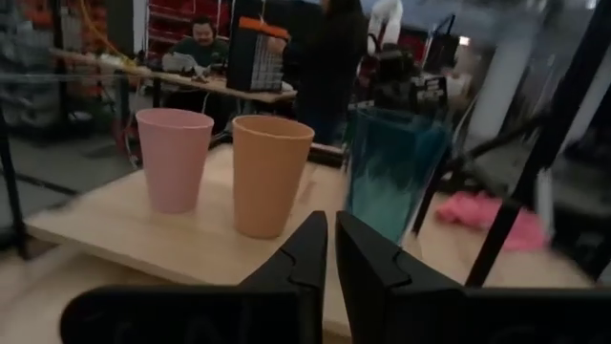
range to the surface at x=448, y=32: 394 centimeters
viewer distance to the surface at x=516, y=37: 382 centimeters
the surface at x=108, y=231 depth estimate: 31 centimeters
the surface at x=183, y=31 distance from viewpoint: 434 centimeters
